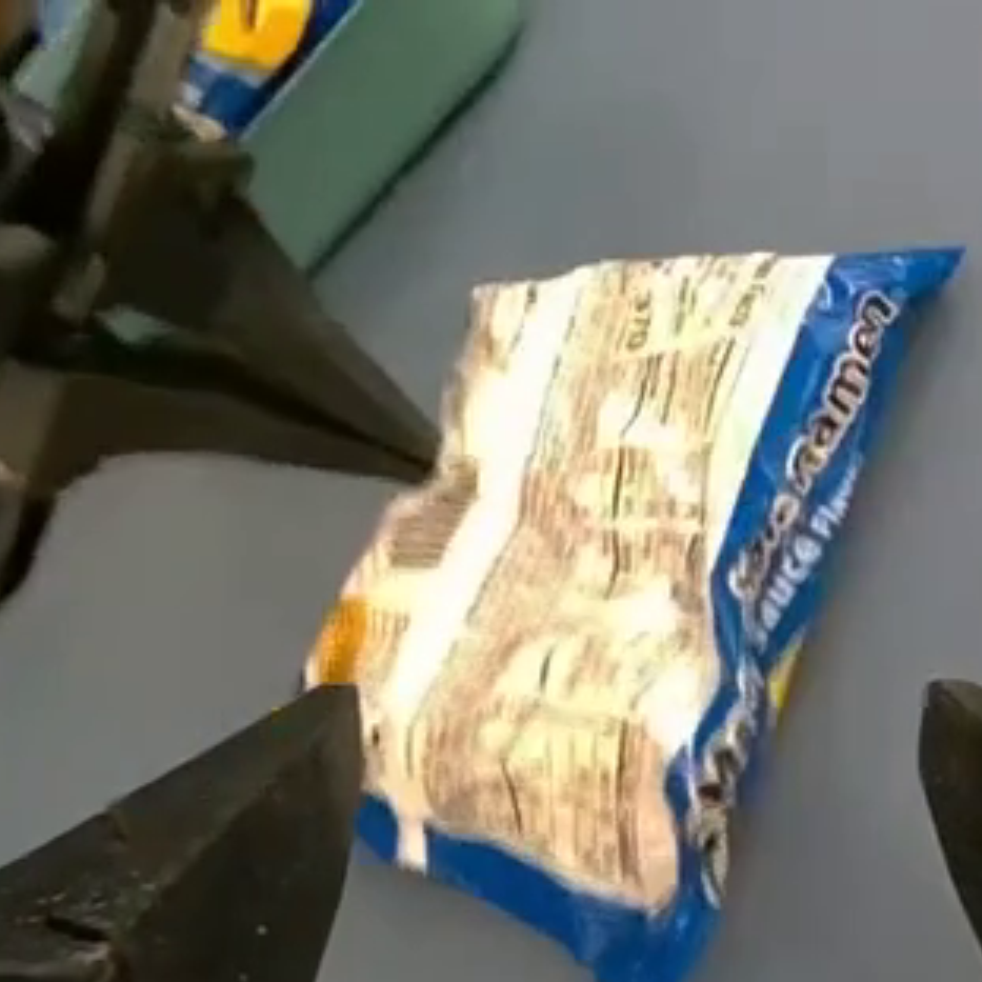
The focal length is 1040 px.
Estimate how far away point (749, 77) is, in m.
0.267
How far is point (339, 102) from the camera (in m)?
0.310
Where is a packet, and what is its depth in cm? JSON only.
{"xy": [569, 617], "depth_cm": 19.1}
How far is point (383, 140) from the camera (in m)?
0.325
